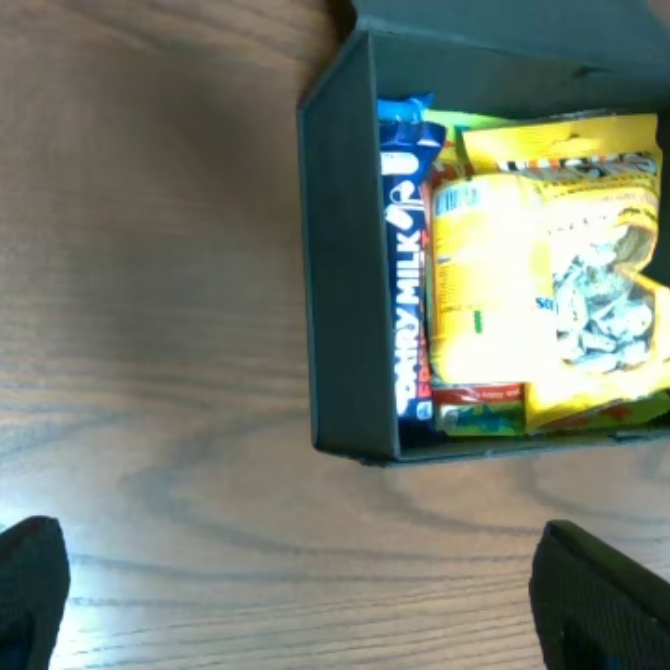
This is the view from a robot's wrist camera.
Q1. The container at (335, 280) sideways from the fingers: how far? Use centimetres.
A1. right 1.9 centimetres

Q2. What distance is the container at (335, 280) from the camera at?
(A) 28.4 centimetres (B) 16.0 centimetres
A2. (A)

